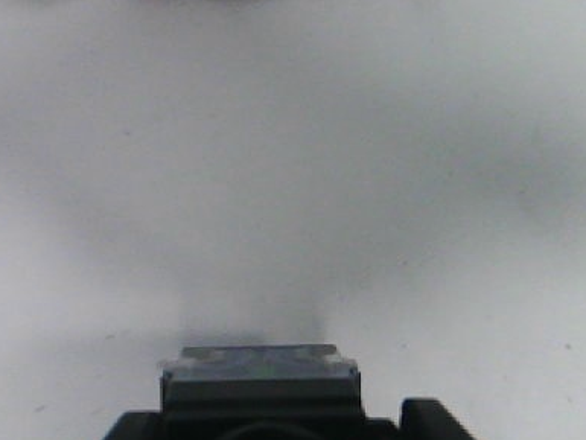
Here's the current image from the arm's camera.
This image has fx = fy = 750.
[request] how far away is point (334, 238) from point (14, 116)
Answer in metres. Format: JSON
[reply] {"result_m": 0.078}
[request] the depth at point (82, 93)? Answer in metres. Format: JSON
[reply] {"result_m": 0.171}
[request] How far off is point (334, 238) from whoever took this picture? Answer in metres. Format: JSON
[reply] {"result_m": 0.171}
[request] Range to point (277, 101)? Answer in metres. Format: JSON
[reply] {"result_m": 0.169}
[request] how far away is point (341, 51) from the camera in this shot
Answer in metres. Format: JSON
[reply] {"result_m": 0.167}
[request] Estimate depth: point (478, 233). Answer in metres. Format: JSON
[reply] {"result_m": 0.169}
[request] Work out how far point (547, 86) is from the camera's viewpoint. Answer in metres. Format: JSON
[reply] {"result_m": 0.164}
